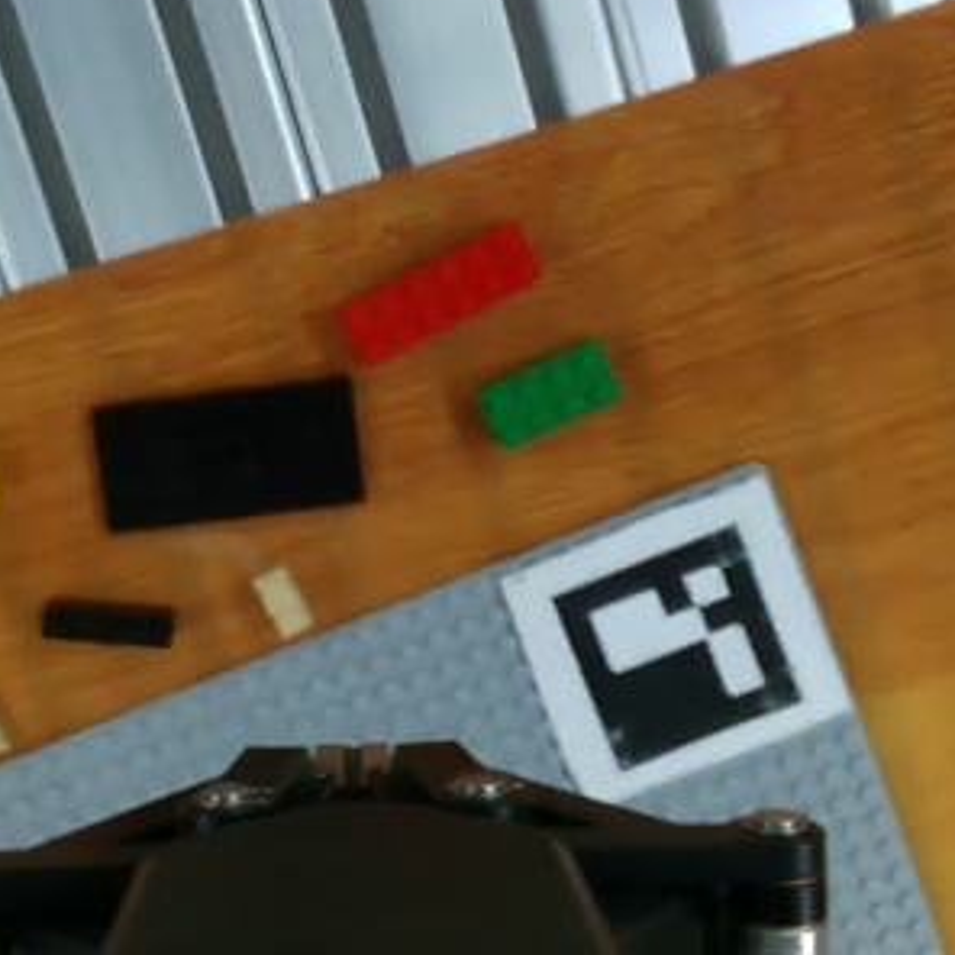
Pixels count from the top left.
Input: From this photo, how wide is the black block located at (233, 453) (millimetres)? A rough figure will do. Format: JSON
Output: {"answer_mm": 31}
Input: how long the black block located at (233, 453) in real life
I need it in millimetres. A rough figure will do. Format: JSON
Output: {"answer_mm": 62}
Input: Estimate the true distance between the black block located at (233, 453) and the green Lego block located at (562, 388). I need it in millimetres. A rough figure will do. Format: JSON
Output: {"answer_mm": 81}
